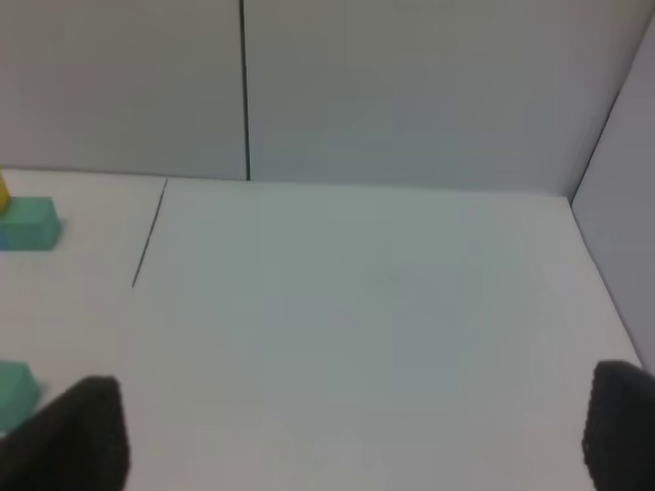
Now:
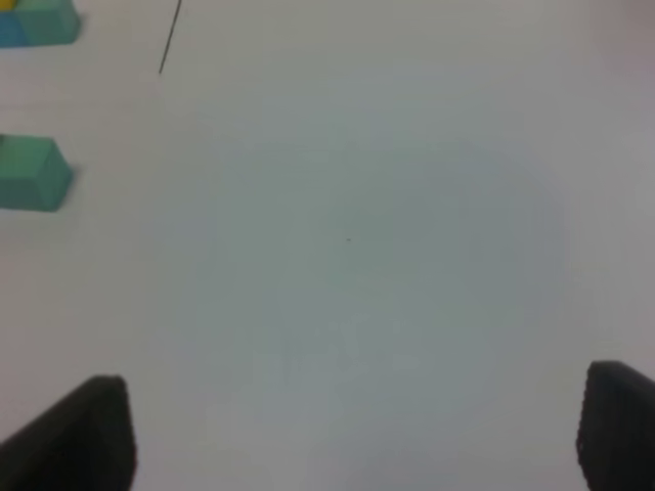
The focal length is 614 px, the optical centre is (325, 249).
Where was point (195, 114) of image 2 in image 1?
[163, 331]
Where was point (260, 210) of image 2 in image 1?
[217, 441]
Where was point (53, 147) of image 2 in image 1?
[26, 371]
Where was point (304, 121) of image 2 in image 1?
[264, 345]
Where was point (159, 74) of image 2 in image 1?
[132, 287]
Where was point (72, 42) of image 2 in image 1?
[51, 249]
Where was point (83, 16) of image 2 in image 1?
[63, 221]
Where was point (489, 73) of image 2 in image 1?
[430, 306]
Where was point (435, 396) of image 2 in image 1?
out of view
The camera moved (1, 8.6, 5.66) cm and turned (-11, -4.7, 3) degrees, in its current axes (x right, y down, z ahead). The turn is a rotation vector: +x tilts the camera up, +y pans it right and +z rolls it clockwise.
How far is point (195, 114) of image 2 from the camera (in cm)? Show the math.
Same point in image 1: (163, 331)
Lens distortion: small
Without the rotation = (163, 331) rotated by (11, 4.7, -3) degrees = (218, 219)
Shift in y = 219 - 114 = 105 px
Pixels from centre = 219 - 249 = -30 px
Depth = (focal length · move down - pixels from centre · move ahead) / shift = (614 · 8.6 - (-30) · 5.66) / 105 = (5280.4 - (-169.8)) / 105 = 5450.2 / 105 = 51.9 cm
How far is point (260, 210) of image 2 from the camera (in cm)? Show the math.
Same point in image 1: (217, 441)
Lens distortion: small
Without the rotation = (217, 441) rotated by (11, 4.7, -3) degrees = (278, 320)
Shift in y = 320 - 210 = 110 px
Pixels from centre = 320 - 249 = 71 px
Depth = (focal length · move down - pixels from centre · move ahead) / shift = (614 · 8.6 - 71 · 5.66) / 110 = (5280.4 - 401.86) / 110 = 4878.54 / 110 = 44.4 cm
